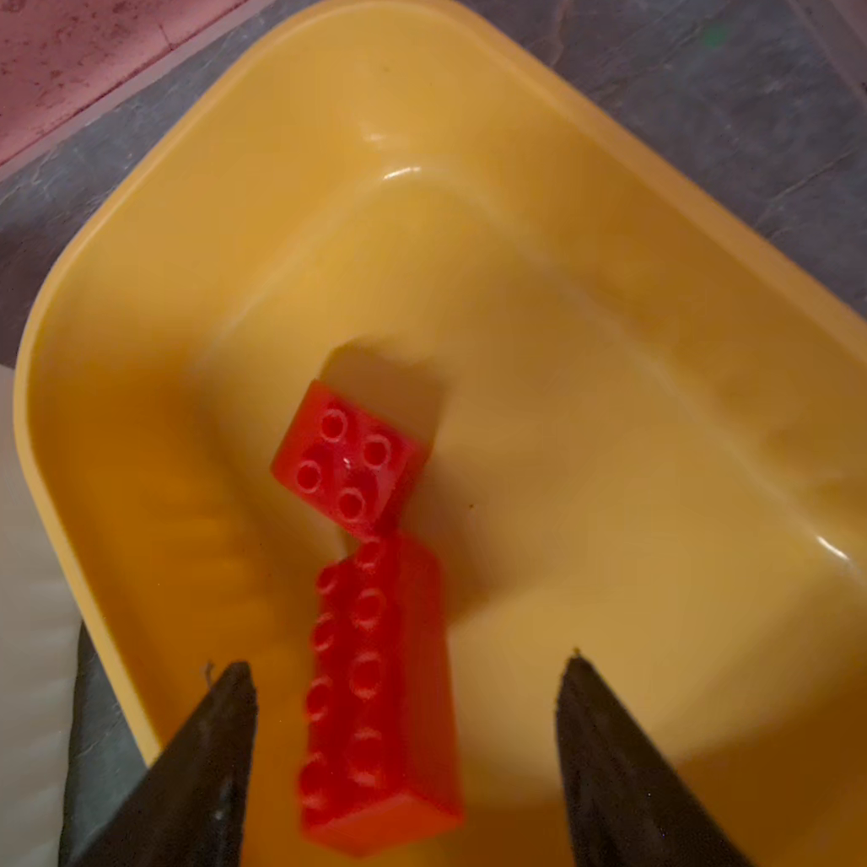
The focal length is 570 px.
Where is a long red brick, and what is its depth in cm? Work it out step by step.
Pixel: (379, 690)
Endpoints: (307, 702), (452, 688)
Span in the image = √((452 − 307)² + (702 − 688)²) = 146 px
Physical span ≈ 3.4 cm
Depth = focal length × physical span ÷ span in the image = 570 × 3.4 ÷ 146 = 13.3 cm
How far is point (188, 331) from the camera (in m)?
0.205
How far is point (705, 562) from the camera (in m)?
0.154
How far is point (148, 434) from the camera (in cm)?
19.2
